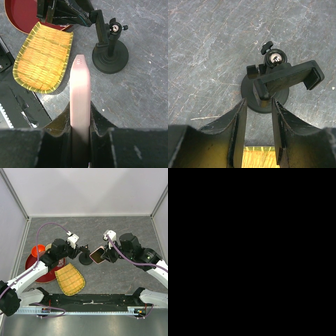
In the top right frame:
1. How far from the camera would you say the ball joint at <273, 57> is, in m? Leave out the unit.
0.16
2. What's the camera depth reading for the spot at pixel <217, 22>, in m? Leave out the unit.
0.38
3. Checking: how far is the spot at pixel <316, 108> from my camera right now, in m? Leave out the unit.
0.31
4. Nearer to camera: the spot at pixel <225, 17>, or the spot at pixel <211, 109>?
spot at pixel <211, 109>
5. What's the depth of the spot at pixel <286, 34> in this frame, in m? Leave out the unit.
0.36
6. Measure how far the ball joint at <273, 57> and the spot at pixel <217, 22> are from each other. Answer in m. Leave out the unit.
0.29
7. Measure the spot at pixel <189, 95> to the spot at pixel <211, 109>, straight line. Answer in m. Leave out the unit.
0.06
